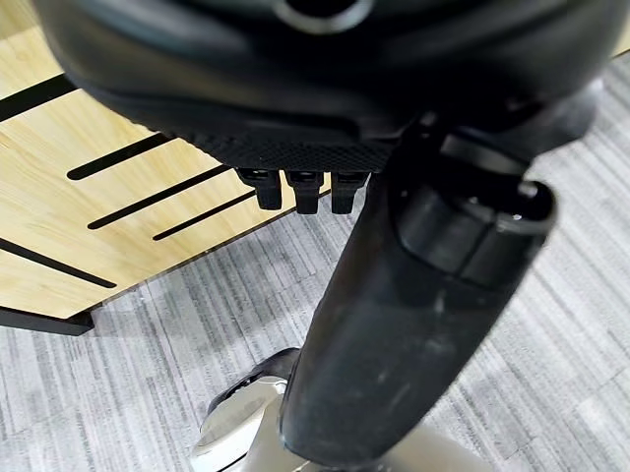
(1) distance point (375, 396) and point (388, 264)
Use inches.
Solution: Around 1.4 inches
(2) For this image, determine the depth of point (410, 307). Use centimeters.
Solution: Around 6.1 centimeters
